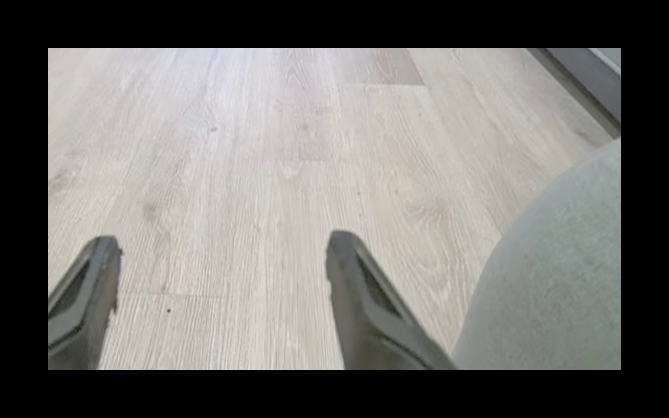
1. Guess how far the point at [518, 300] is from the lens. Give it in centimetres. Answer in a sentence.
It's roughly 34.7 cm from the lens.
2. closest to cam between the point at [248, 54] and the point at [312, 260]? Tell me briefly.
The point at [312, 260], by the look of it.
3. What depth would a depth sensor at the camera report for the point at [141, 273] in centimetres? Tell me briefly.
65.0 cm.
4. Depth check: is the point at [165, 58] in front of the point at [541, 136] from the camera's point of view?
no
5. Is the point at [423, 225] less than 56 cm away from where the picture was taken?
no
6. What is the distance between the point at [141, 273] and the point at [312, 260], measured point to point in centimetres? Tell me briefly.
22.4 cm or so.
